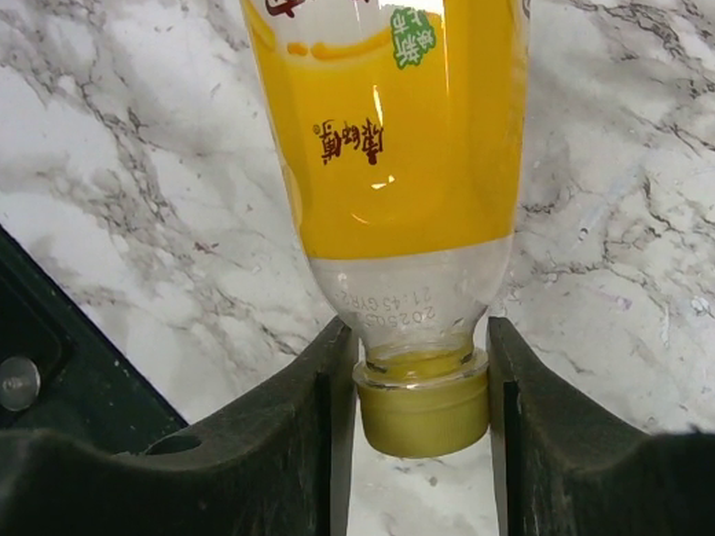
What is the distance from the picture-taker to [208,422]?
0.294 feet

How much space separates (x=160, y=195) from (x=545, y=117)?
0.701ft

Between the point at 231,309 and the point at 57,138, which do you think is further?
the point at 57,138

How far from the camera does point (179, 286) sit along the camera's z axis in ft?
1.12

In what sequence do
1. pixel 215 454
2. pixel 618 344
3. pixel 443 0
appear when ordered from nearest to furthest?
pixel 215 454
pixel 443 0
pixel 618 344

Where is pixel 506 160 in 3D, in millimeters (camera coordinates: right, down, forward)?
(30, -21, 115)

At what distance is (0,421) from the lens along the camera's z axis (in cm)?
36.7

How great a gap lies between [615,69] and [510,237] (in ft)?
0.63

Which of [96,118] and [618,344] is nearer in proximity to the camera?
[618,344]

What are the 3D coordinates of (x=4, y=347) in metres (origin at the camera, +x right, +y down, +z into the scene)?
(-0.196, 0.044, 0.369)

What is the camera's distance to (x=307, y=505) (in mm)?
93

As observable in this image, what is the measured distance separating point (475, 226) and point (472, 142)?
0.02 metres

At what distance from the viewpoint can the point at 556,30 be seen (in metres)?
0.28

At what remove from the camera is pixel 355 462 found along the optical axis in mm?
300

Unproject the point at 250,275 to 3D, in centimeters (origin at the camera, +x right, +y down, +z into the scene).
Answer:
(-5.4, 0.4, 32.7)

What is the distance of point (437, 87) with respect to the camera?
103 millimetres

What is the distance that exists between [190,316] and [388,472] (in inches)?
5.30

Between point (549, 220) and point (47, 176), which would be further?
point (47, 176)

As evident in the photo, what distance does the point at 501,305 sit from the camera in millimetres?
280

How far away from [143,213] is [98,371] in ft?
0.30

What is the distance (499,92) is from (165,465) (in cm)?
8.4

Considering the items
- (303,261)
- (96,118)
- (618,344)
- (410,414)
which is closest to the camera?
(410,414)

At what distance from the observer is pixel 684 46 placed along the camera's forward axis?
0.26m
